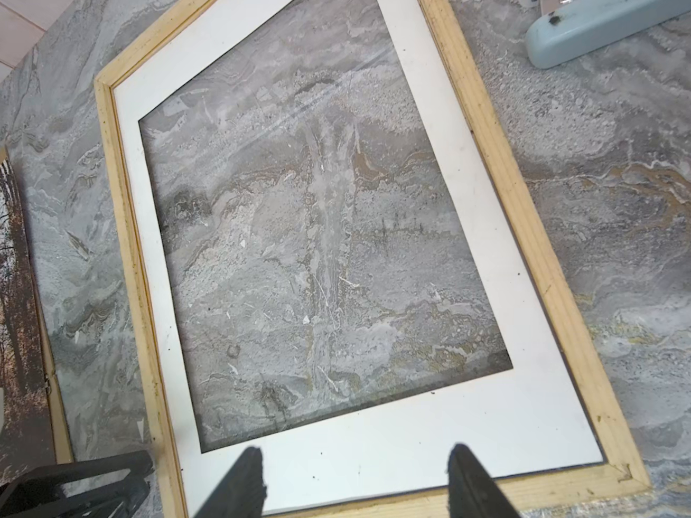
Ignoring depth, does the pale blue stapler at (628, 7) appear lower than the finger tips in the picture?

no

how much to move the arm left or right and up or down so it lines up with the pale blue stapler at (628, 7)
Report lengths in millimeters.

144 right, then 116 up

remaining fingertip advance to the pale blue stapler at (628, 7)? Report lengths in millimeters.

154

